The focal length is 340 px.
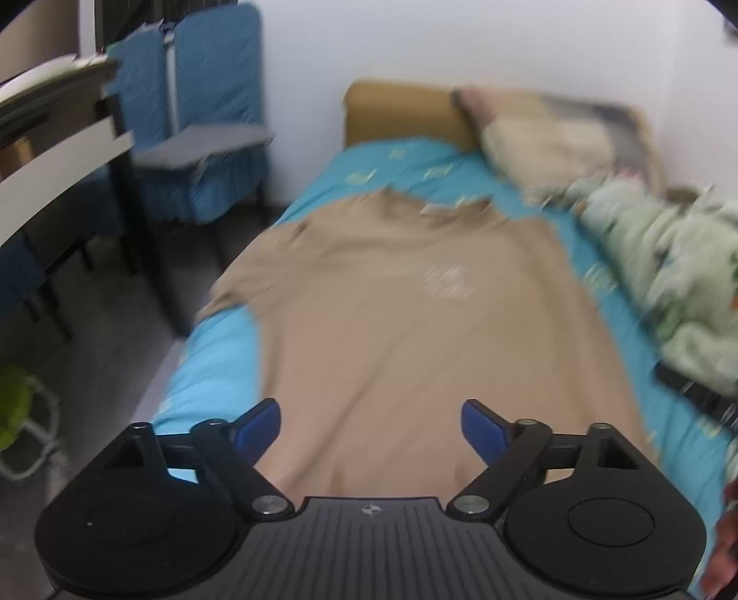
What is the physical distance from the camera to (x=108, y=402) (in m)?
0.738

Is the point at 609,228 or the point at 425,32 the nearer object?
the point at 609,228

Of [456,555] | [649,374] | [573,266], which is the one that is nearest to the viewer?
[456,555]

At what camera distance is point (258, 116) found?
3.345 feet

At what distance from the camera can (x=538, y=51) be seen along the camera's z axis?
29.10 inches

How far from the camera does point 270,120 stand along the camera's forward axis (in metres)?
1.084

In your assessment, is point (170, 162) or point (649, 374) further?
point (170, 162)

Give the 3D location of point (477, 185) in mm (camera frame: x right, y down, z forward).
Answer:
(251, -319, 749)

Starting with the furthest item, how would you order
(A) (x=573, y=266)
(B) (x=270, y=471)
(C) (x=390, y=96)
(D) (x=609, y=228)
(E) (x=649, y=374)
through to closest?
(C) (x=390, y=96), (A) (x=573, y=266), (D) (x=609, y=228), (E) (x=649, y=374), (B) (x=270, y=471)

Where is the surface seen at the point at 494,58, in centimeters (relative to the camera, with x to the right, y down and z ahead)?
(38.7, -82.1, 79.9)

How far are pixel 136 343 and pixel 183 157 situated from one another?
0.581m

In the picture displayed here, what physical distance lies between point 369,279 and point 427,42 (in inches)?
35.17

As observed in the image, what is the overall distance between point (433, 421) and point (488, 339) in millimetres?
142

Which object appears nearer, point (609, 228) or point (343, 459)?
point (343, 459)

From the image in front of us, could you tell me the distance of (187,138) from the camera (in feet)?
3.039

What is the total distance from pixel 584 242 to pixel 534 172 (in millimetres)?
218

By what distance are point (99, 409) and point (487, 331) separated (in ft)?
3.268

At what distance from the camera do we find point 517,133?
72.8cm

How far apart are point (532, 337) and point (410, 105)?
31.47 inches

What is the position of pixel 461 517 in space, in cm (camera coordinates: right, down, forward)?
(1.7, 3.8, 5.7)

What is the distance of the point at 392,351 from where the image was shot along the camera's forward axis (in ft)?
1.279

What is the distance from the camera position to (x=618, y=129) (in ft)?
2.324

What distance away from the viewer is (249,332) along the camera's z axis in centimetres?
42.6
